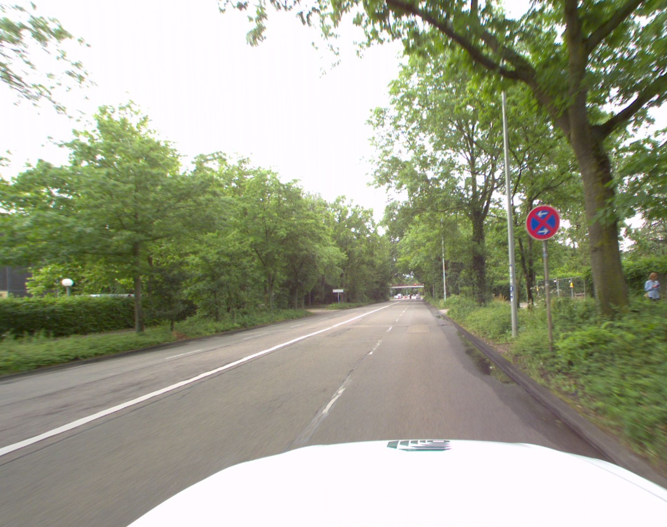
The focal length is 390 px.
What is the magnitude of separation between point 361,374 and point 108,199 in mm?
13764

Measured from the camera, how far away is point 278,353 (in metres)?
10.5

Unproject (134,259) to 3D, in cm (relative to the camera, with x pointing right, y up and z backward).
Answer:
(-771, 6, -1766)

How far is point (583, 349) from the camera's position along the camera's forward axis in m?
5.18

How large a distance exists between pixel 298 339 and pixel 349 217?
46480 mm

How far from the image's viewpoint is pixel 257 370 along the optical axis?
26.6 feet

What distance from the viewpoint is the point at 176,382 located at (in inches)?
293

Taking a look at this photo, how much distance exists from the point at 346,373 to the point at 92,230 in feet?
38.0

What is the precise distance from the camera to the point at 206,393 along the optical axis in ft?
21.1

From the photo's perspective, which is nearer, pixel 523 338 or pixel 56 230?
pixel 523 338

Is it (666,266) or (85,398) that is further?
(666,266)

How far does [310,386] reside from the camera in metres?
6.41

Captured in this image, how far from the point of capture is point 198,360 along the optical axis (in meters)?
10.4

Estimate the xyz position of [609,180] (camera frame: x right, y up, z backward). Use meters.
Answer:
(4.74, 1.45, -5.96)

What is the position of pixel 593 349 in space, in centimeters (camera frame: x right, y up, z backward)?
(356, -116, -465)

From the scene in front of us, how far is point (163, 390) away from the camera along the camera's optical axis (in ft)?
22.6

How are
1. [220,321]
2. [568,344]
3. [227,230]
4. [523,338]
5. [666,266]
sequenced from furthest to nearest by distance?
[220,321] > [227,230] > [666,266] > [523,338] > [568,344]

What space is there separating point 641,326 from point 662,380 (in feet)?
5.29

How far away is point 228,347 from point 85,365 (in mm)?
3603

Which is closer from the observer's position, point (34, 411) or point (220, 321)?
point (34, 411)

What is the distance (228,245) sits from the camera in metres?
21.9

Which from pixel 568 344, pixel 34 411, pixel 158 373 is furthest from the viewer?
pixel 158 373

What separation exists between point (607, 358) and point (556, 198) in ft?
35.3
